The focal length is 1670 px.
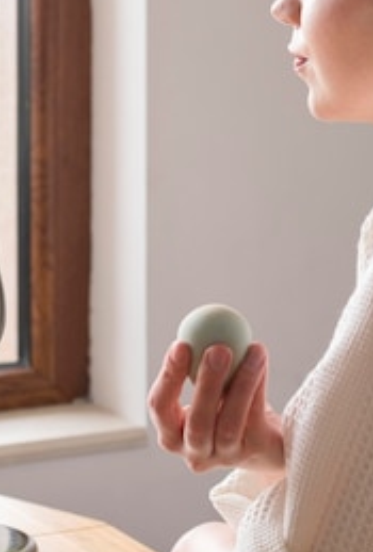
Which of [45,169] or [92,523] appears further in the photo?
[45,169]

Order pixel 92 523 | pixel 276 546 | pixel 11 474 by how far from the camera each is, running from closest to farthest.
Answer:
1. pixel 276 546
2. pixel 92 523
3. pixel 11 474

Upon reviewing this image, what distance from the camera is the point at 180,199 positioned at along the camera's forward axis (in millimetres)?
2456

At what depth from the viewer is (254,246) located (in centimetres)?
253

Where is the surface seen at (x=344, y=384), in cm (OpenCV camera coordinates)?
(11, 8, 116)

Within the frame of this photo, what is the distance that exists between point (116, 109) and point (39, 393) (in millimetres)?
452

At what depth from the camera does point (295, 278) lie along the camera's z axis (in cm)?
258

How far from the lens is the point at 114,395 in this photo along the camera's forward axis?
101 inches

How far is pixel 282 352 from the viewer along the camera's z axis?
259cm

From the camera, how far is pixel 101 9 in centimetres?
252

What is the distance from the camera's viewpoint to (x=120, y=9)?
2.48 m

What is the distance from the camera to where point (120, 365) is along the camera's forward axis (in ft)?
8.34

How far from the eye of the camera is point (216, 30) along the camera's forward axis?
8.03 feet

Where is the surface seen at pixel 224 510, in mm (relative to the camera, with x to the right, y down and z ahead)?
(33, 205, 1457)

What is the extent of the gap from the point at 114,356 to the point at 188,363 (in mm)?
1308

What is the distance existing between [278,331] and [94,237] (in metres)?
0.32

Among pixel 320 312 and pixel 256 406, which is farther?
pixel 320 312

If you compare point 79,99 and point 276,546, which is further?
point 79,99

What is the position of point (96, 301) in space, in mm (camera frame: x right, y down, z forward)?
(-138, 40, 2591)

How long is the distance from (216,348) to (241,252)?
129 centimetres

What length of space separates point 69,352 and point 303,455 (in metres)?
1.45

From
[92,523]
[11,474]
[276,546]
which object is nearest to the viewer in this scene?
[276,546]

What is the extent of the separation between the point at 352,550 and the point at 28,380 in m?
1.46
